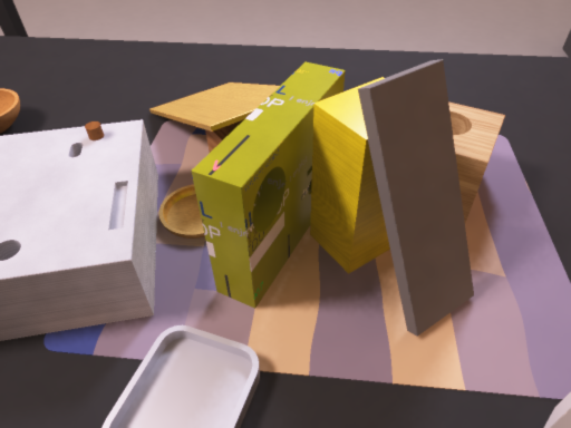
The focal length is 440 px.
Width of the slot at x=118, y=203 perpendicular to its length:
1.1 centimeters
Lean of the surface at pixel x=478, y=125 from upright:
90°
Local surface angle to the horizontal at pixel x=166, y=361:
0°
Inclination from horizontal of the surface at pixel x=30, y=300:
90°
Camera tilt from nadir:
46°
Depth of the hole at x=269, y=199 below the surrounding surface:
2.0 centimeters
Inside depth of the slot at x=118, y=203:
0.6 centimeters
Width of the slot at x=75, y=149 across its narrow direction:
1.1 centimeters
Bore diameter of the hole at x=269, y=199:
5.1 centimeters
